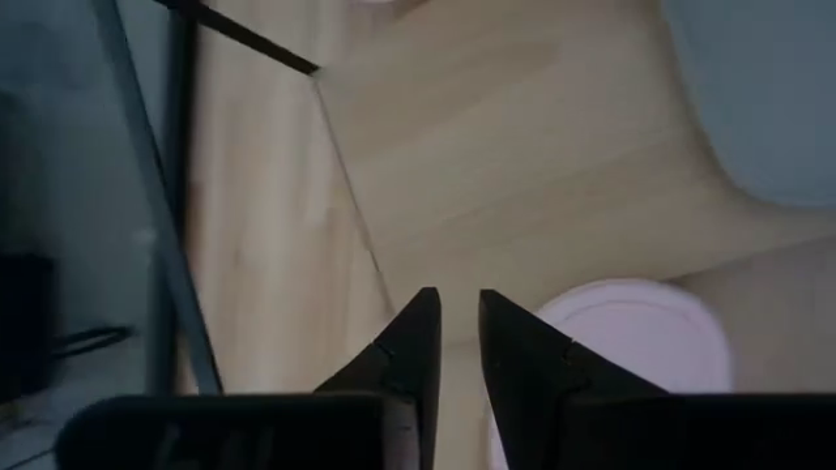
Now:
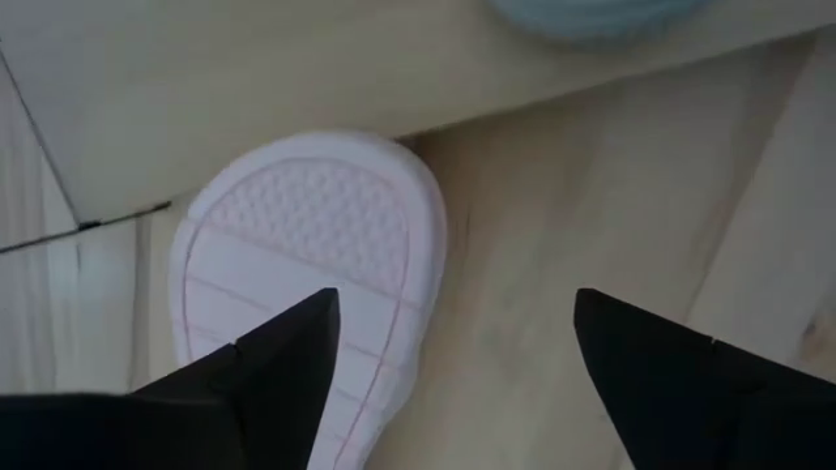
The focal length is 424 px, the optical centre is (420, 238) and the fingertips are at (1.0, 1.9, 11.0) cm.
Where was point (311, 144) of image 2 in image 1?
[623, 291]
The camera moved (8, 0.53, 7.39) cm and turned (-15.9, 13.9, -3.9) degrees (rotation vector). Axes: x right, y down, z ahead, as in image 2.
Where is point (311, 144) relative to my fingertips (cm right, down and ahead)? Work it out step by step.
Same point in image 1: (623, 291)
Lens distortion: small
With the camera's turn undone = (623, 291) rotated by (15.9, -13.9, 3.9) degrees = (508, 182)
Disparity in x = 508 - 311 = 197 px
Pixels from centre = 508 - 420 = 88 px
Depth = (focal length * move right - pixels from centre * move ahead) / disparity = (424 * 8 - 88 * 7.39) / 197 = (3392 - 650.32) / 197 = 2741.68 / 197 = 13.9 cm
Right of the camera = (x - centre x) * depth / focal length = (311 - 420) * 13.9 / 424 = -3.6 cm
Down from the camera = (y - centre y) * depth / focal length = (144 - 238) * 13.9 / 424 = -3.1 cm
Offset = (right, down, depth) - fingertips = (-3.6, -3.1, 13.9) - (1.0, 1.9, 11.0) = (-4.6, -5.0, 2.9) cm
Would closing now pinch that exact spot? no
